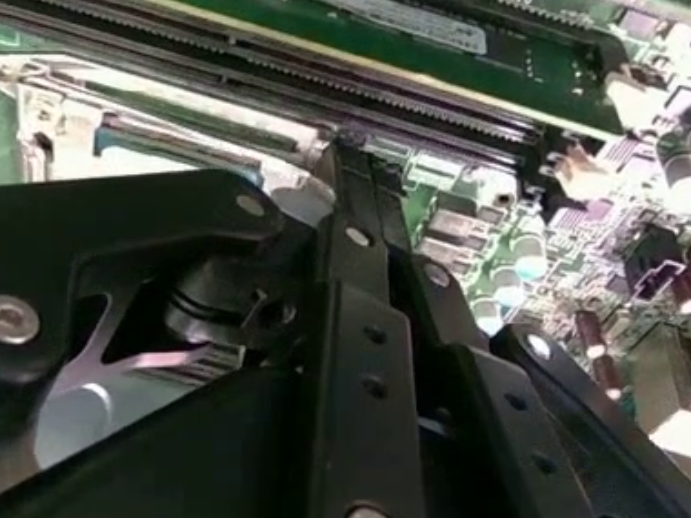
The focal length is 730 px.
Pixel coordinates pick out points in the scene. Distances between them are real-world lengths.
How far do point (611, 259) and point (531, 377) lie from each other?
8.9cm

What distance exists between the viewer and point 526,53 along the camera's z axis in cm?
13.5

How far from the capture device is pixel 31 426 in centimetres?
7.5

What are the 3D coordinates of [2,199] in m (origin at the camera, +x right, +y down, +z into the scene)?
(-0.041, -0.007, 0.083)

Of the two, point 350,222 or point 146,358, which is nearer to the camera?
point 146,358

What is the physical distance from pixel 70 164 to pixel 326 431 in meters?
0.132

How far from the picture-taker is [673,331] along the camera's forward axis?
20.6cm

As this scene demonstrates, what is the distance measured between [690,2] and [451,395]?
5.4 cm

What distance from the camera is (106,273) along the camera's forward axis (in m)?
0.088

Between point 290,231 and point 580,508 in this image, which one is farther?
point 290,231

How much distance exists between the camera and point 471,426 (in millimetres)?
90

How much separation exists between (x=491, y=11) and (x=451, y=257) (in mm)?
67

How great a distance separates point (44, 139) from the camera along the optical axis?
178 mm

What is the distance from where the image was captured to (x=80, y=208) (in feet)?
0.295

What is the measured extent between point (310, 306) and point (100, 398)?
17.5cm

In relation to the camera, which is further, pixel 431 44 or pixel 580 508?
pixel 431 44

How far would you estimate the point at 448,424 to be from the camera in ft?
0.313

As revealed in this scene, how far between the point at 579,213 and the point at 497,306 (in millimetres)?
48

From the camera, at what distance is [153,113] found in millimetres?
169

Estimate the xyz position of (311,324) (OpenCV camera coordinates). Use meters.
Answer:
(-0.004, 0.008, 0.093)

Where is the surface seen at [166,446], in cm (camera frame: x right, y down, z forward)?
(-1.8, 1.8, 7.1)

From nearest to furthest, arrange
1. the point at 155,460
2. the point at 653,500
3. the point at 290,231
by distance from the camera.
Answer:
the point at 155,460, the point at 653,500, the point at 290,231

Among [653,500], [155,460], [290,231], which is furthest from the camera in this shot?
[290,231]
